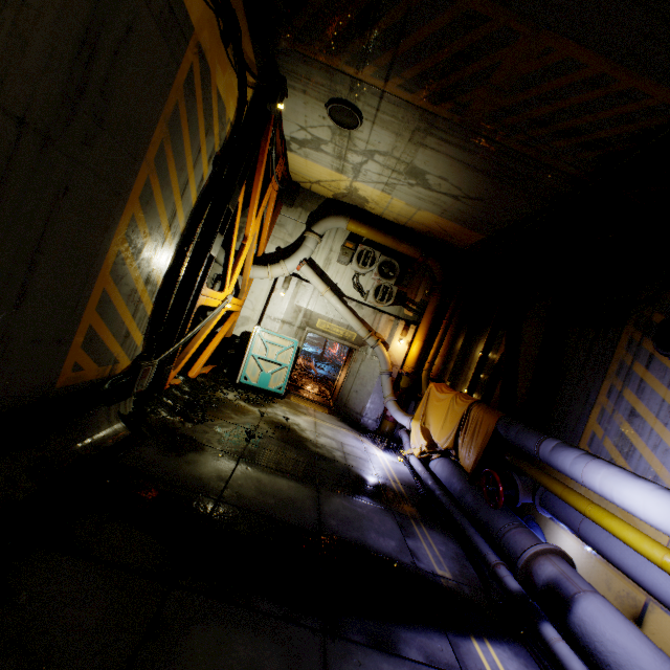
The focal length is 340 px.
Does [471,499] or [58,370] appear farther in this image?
[471,499]

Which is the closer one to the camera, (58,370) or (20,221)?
(20,221)

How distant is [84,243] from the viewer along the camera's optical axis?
344 centimetres

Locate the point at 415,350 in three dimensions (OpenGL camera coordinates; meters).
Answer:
(2.81, -0.53, -11.73)

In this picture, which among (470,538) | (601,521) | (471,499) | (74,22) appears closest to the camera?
(74,22)

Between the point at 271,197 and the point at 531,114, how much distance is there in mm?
7232

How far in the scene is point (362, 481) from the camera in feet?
23.5

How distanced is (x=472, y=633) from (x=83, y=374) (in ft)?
18.7

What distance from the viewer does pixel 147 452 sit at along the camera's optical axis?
5070 millimetres

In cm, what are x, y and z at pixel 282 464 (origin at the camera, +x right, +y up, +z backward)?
(-102, -250, -646)

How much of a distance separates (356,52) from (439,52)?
1.40 meters

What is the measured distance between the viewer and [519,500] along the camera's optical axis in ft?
20.2

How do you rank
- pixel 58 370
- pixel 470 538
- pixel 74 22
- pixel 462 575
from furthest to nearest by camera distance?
1. pixel 470 538
2. pixel 462 575
3. pixel 58 370
4. pixel 74 22

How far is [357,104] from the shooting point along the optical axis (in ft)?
22.0

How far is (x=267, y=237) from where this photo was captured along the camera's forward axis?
11.7 meters

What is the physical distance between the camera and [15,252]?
2750mm

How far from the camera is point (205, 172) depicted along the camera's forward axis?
5.39 metres

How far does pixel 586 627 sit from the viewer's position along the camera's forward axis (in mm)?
4039

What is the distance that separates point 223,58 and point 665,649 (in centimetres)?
972

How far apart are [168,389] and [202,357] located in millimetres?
2239

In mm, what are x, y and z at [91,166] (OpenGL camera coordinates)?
(-2302, 1589, -3168)

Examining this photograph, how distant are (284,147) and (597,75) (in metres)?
6.83

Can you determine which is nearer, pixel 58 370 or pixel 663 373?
pixel 58 370
